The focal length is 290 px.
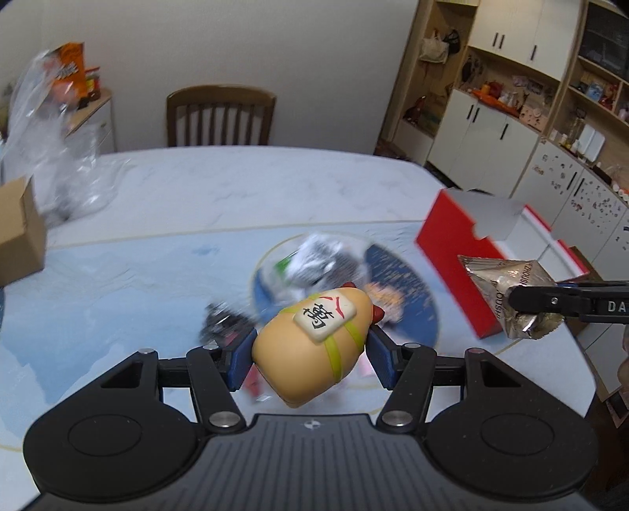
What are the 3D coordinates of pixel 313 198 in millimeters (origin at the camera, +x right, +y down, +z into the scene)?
(3, -113, 519)

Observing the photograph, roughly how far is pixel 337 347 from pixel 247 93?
3.892 feet

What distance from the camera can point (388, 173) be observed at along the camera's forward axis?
0.68 metres

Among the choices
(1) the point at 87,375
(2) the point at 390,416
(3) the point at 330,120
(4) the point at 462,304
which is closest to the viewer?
(2) the point at 390,416

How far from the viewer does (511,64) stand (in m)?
1.59

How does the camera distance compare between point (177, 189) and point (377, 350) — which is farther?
point (177, 189)

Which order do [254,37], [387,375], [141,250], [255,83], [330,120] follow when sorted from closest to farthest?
[387,375] → [141,250] → [254,37] → [255,83] → [330,120]

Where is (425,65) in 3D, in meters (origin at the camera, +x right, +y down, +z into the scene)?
(1.213, -2.095, 2.465)

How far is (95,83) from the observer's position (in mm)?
733

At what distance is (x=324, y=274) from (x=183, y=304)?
0.16 m

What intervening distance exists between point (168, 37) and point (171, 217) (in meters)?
0.94

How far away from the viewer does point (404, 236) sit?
1.615ft

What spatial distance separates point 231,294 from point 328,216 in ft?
0.74

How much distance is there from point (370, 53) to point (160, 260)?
1295 mm

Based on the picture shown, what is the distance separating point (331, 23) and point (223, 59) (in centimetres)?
48.2

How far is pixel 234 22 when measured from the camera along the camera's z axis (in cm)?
83.2

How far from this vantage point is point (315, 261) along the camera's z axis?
0.32m

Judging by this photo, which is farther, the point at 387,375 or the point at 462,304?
the point at 462,304

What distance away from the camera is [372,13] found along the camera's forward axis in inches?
36.84

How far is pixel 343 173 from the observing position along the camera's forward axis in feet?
2.05

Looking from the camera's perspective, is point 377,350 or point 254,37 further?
point 254,37

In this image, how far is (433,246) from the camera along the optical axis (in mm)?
442

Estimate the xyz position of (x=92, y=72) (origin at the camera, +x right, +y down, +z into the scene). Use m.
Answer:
(-0.820, -0.710, 0.690)
